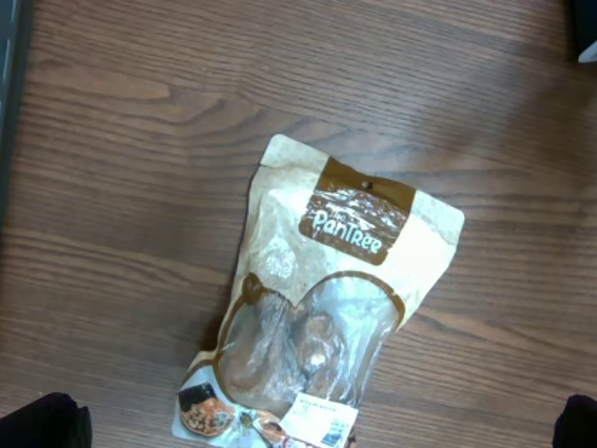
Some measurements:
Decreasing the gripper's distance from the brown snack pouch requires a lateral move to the right.
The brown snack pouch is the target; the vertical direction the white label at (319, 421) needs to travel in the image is up.
